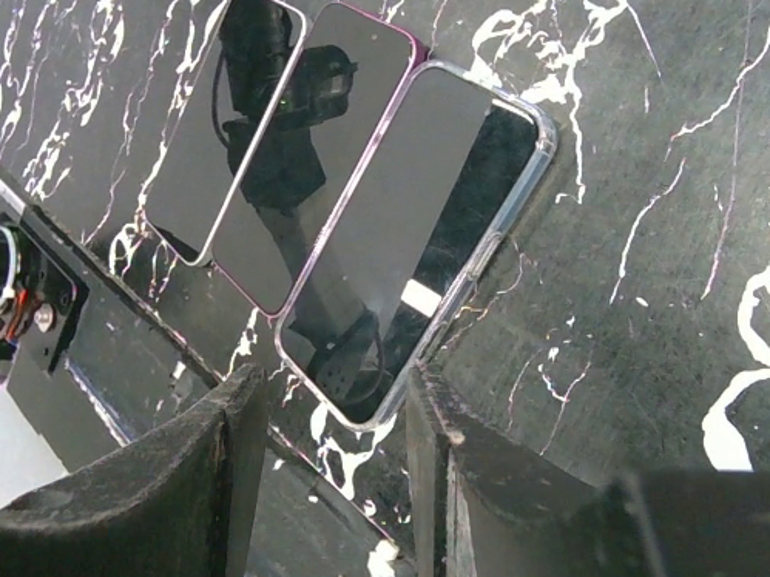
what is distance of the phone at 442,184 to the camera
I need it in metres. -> 0.272 metres from the camera.
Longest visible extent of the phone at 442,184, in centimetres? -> Roughly 15.0 centimetres.
